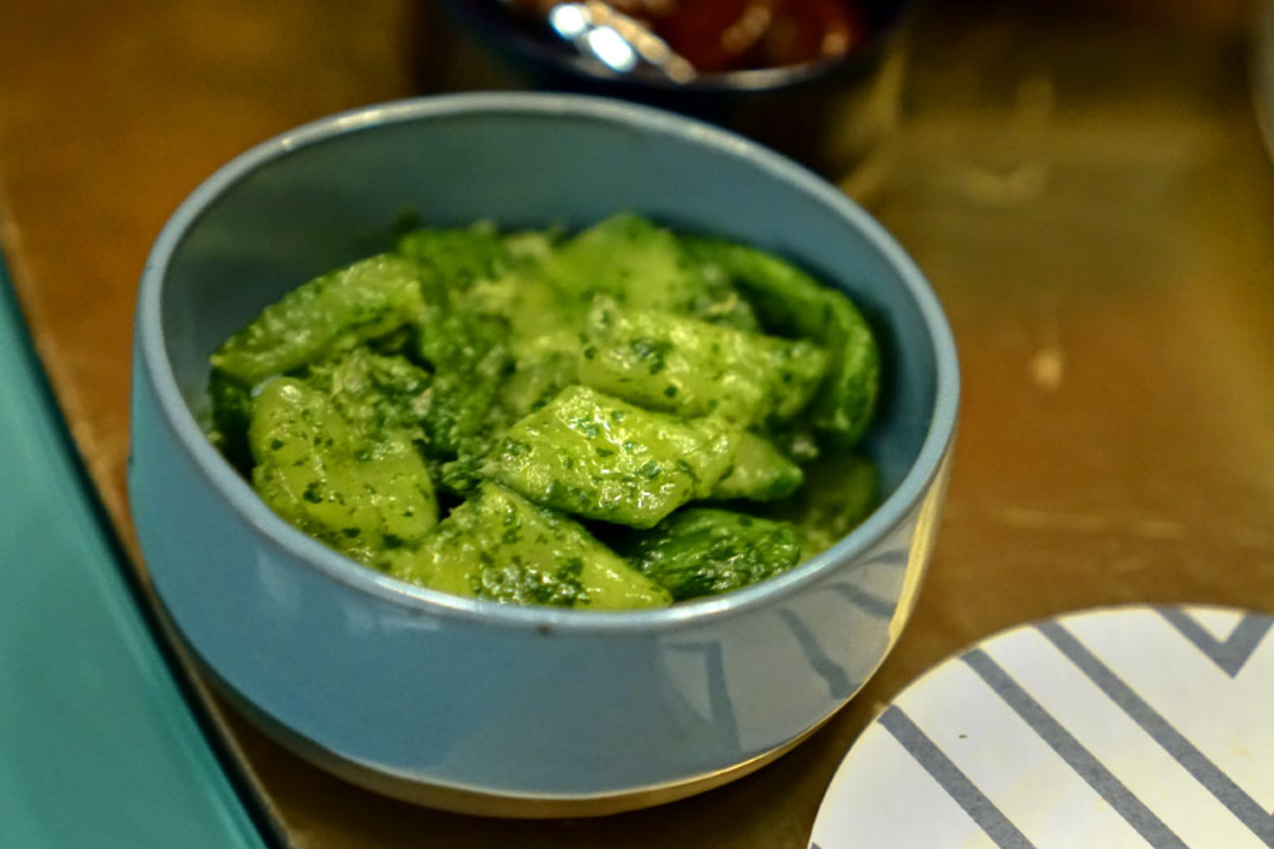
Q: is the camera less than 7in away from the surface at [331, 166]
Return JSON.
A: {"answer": false}
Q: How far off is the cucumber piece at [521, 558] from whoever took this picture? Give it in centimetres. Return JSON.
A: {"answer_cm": 27.6}
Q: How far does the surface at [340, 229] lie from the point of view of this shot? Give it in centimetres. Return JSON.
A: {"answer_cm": 34.0}
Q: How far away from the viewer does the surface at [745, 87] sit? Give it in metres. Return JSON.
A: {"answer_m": 0.370}
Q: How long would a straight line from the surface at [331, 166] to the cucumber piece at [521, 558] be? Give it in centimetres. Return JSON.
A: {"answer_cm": 9.0}
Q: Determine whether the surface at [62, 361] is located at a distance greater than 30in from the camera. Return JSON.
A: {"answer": false}
